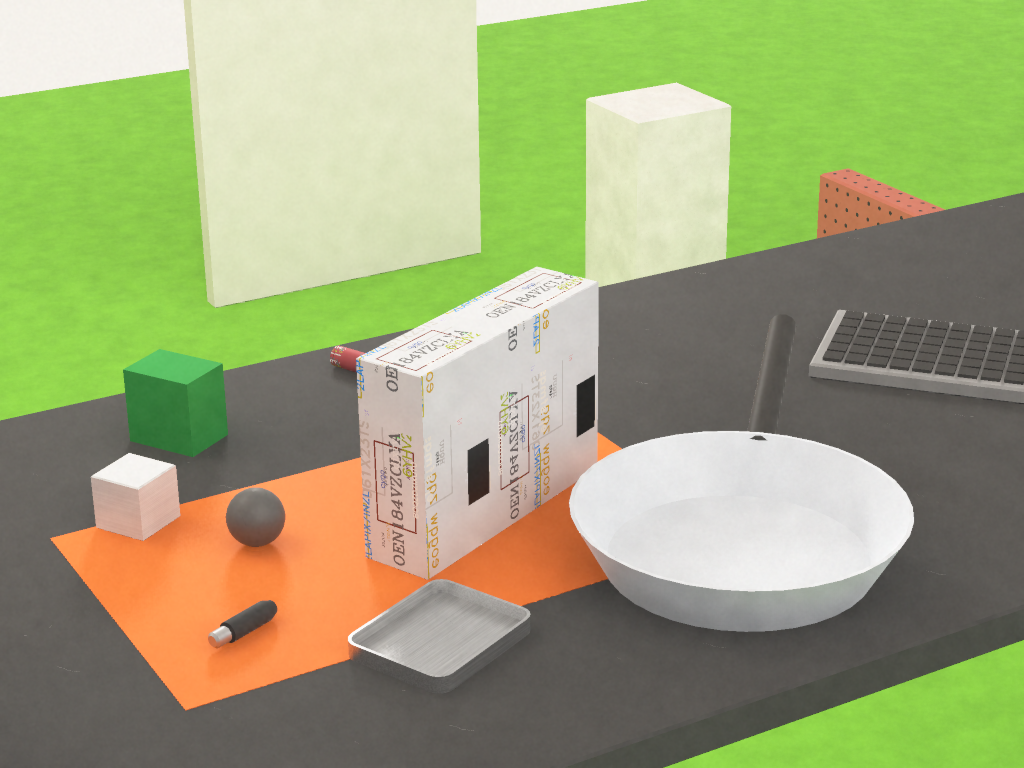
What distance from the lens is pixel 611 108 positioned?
12.165ft

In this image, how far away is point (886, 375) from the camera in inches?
66.19

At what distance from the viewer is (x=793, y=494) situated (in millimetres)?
1488

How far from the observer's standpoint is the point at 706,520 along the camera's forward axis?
146.5 centimetres

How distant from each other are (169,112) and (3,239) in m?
1.075

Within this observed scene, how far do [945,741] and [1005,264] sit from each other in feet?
3.567

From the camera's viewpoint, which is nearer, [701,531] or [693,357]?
[701,531]

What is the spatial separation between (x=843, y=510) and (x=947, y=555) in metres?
0.083

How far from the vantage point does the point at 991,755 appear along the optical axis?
9.174ft

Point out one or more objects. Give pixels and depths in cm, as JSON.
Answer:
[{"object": "plug", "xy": [243, 623], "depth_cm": 132.4}, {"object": "ball", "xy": [255, 517], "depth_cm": 141.9}]

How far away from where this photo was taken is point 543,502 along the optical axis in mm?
1499

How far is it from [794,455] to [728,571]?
13.7cm

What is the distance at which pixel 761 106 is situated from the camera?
5713 mm

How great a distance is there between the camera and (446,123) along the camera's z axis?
4473 mm

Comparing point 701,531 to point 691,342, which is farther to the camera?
point 691,342

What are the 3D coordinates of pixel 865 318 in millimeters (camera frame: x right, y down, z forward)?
(316, -59, 1782)

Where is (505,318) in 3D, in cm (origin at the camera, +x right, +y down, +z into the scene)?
(-0.5, -4.7, 142.4)

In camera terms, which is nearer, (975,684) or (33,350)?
(975,684)
